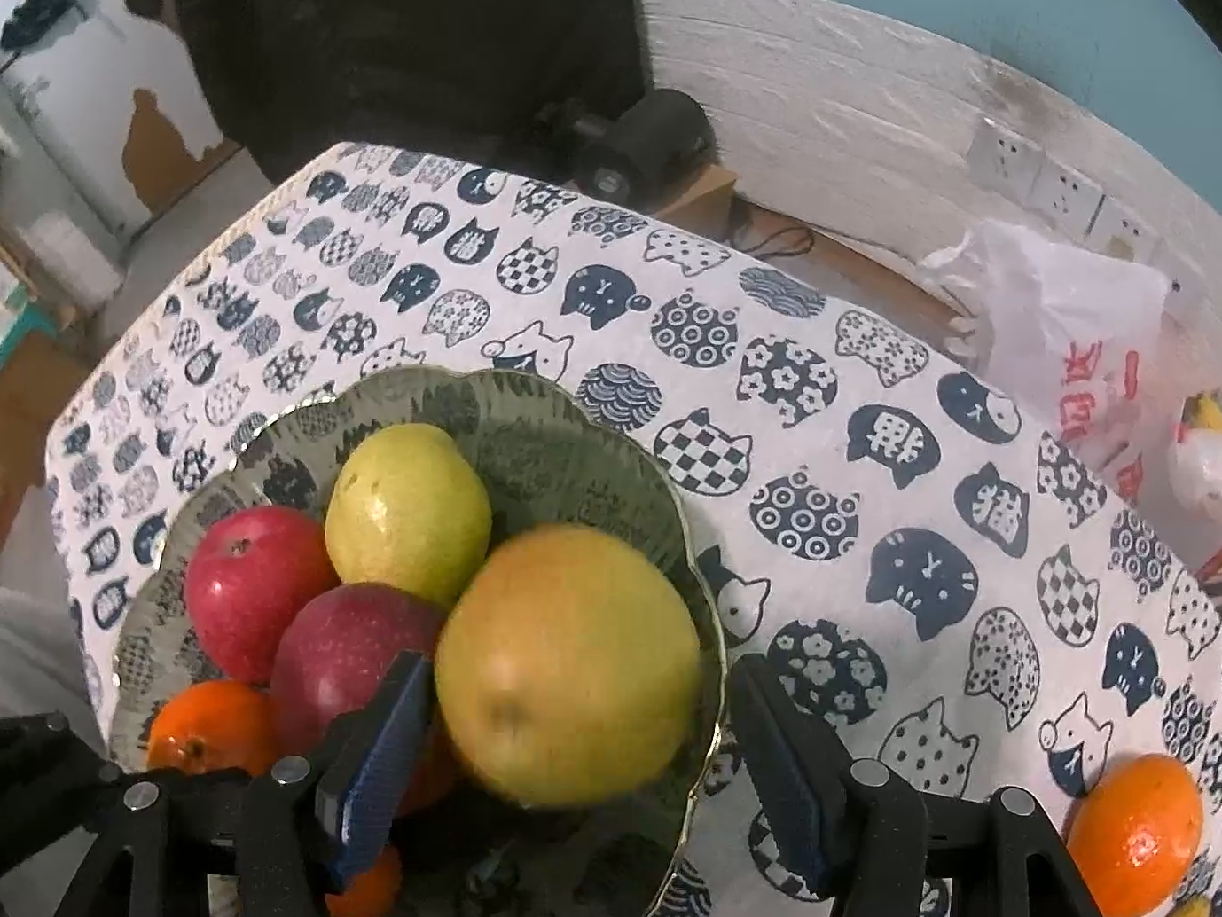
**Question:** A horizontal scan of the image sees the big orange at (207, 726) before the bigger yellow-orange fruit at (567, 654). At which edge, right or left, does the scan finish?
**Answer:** Right

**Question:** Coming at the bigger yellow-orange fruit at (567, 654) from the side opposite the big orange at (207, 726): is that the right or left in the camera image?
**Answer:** Right

